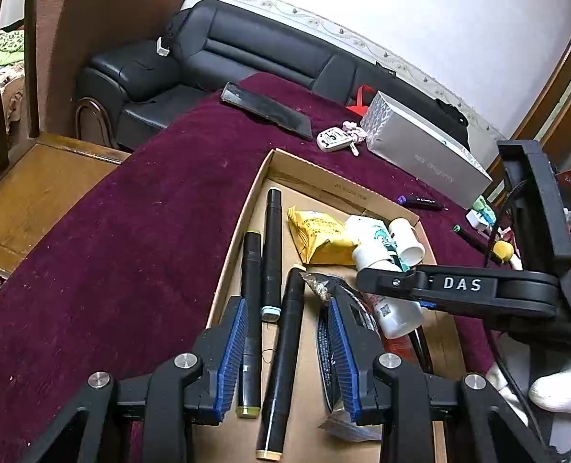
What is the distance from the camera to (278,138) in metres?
0.410

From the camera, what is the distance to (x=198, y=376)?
75 millimetres

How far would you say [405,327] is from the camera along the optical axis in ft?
0.607

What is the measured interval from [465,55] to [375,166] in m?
1.562

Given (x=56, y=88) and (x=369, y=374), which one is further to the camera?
(x=56, y=88)

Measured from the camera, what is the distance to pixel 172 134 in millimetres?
296

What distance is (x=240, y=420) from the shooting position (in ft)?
0.455

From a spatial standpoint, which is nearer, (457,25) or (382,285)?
(382,285)

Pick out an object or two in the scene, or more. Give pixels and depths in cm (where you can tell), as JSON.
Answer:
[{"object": "open cardboard box", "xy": [246, 214]}, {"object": "black sofa", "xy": [236, 47], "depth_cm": 125.8}]

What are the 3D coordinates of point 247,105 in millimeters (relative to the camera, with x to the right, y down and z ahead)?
(-58, -192, 416)

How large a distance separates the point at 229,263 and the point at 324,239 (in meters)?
0.087

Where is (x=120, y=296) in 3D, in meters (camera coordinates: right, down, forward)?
(-0.100, 0.039, 0.157)

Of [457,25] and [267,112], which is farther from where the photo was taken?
[457,25]

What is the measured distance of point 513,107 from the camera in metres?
1.414

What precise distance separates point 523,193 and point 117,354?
0.244 meters

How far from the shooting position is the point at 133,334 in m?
0.145

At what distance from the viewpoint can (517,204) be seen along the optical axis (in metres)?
0.127

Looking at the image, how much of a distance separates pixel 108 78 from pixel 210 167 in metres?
1.016
